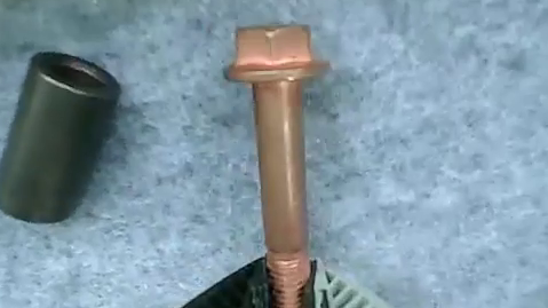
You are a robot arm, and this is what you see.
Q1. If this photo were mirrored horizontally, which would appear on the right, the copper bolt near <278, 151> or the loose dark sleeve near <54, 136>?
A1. The loose dark sleeve

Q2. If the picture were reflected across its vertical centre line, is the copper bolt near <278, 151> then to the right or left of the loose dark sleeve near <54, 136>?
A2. Left

